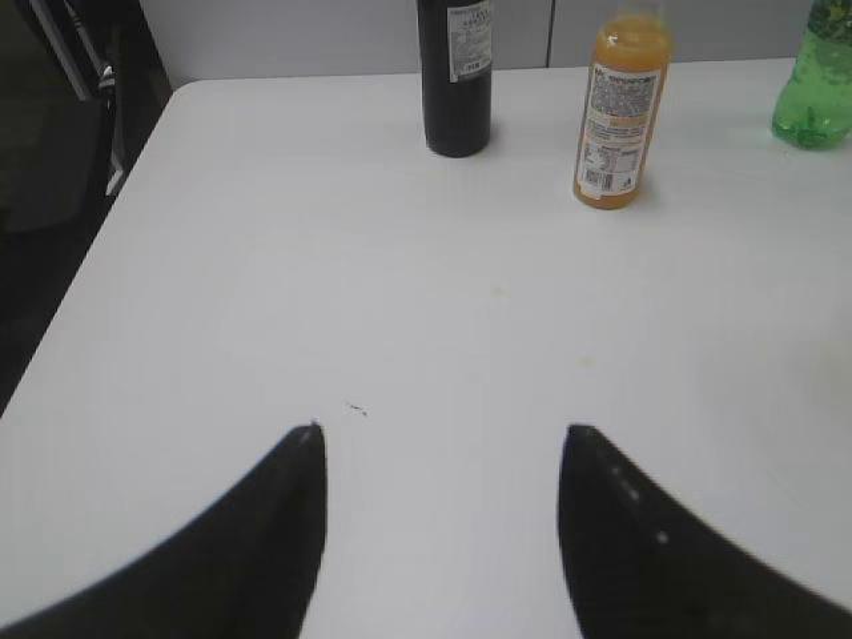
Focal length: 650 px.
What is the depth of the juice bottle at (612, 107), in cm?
44.2
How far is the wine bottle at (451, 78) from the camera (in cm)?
52.6
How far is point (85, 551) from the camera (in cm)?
34.4
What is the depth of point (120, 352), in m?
0.433
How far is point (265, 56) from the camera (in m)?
0.654
